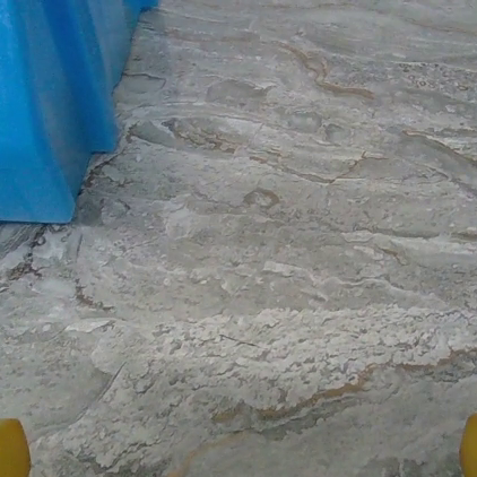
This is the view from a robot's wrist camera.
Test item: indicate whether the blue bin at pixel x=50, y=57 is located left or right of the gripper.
Left
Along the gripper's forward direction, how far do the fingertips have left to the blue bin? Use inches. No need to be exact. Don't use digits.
Three inches
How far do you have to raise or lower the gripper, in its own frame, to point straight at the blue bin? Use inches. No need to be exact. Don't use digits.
Three inches up
